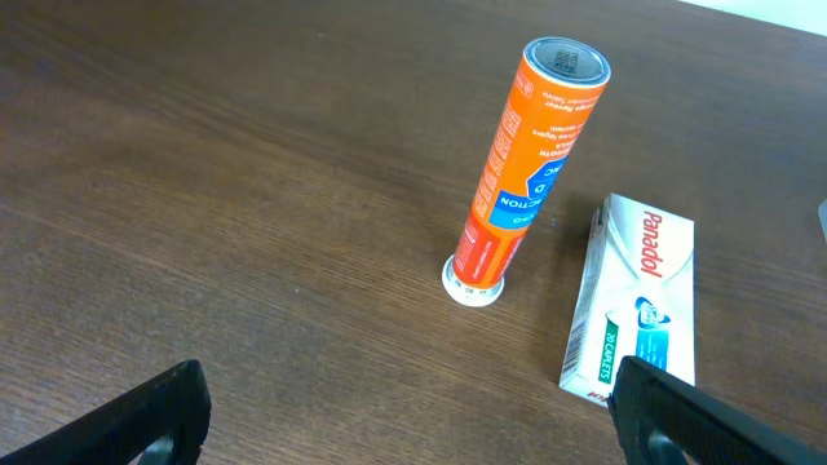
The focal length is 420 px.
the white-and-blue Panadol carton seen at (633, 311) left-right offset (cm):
right: 10.9
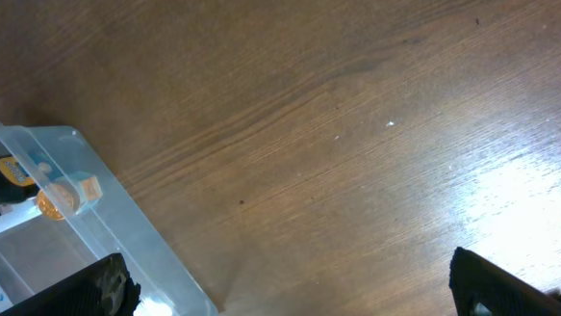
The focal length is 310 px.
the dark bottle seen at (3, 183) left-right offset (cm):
left: 27.1
